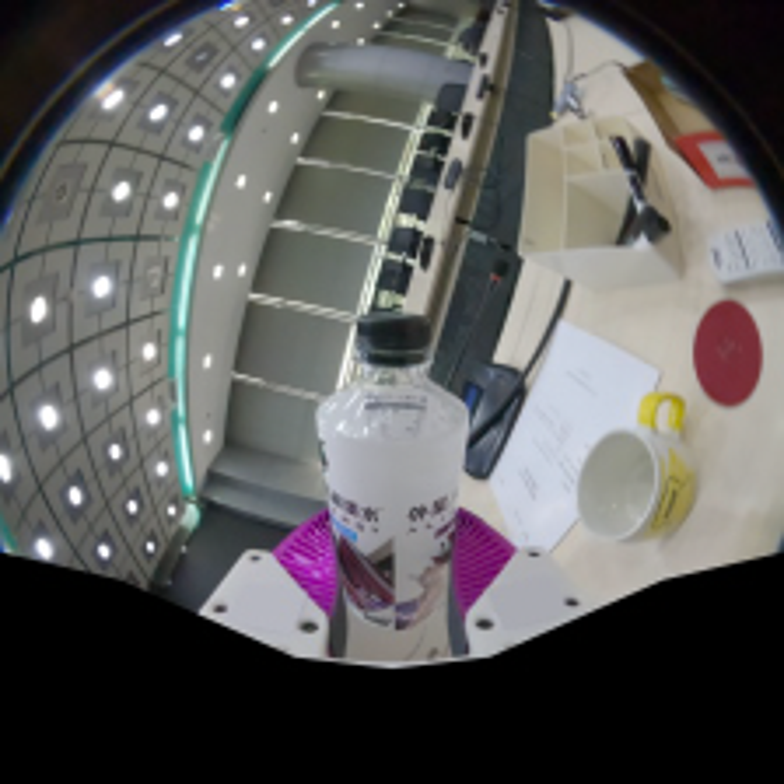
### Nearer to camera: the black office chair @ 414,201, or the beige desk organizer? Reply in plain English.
The beige desk organizer is closer to the camera.

